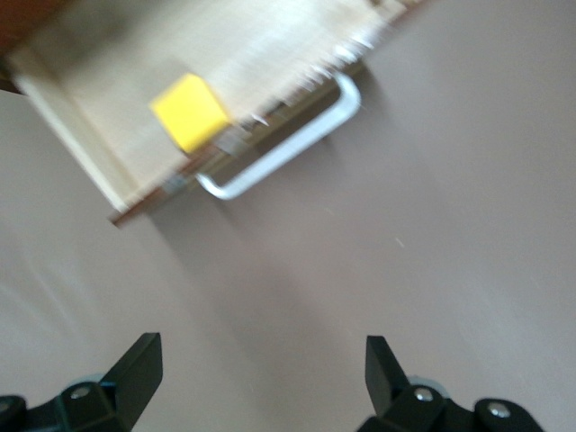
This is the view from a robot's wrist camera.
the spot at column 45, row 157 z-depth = 19.1 inches
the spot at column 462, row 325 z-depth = 18.9 inches
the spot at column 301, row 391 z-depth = 20.0 inches
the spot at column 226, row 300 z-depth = 19.6 inches
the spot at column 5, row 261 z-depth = 20.1 inches
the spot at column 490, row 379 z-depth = 19.2 inches
